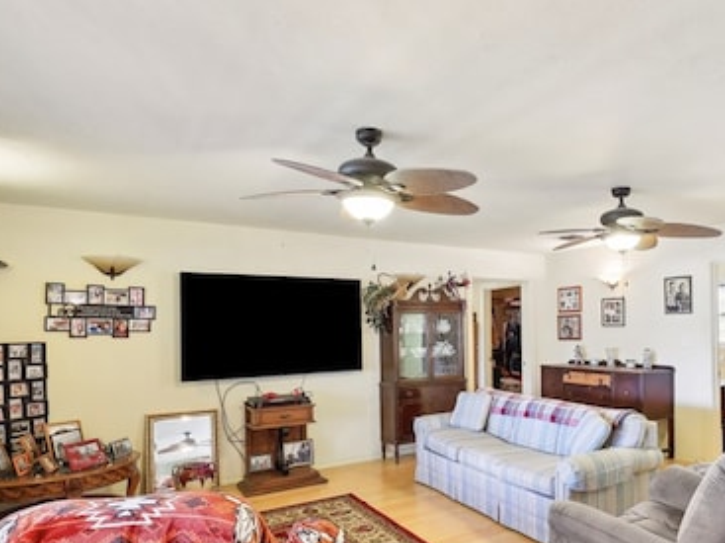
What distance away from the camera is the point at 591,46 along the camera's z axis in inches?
70.4

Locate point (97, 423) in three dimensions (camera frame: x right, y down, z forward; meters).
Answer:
(-2.08, 1.26, 4.67)

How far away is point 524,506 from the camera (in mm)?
3213

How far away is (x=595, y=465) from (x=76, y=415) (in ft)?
13.1

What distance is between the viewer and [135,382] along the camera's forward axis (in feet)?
15.7

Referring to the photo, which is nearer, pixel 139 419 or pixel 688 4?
pixel 688 4

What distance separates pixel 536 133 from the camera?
2.59 metres

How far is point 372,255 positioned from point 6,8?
4060 millimetres

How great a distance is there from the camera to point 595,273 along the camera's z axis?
5892mm

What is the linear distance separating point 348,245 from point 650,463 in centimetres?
355

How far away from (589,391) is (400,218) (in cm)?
288

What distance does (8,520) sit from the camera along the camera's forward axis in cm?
135

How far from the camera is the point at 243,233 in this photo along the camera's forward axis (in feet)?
17.2

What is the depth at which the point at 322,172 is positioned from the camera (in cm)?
238

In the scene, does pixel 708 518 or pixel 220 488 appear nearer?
pixel 708 518

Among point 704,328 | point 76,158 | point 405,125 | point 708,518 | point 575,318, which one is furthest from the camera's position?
point 575,318

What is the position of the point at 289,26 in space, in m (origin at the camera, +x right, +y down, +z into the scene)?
(-0.21, -0.77, 1.85)

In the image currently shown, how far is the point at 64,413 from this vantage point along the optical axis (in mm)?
4585

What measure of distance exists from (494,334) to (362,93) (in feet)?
23.7

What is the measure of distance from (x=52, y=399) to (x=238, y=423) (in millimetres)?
1394

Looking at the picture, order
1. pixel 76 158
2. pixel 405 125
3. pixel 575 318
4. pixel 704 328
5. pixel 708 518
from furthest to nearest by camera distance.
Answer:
1. pixel 575 318
2. pixel 704 328
3. pixel 76 158
4. pixel 405 125
5. pixel 708 518

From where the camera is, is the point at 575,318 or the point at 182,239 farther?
the point at 575,318

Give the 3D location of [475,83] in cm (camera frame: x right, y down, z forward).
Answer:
(46, -74, 213)
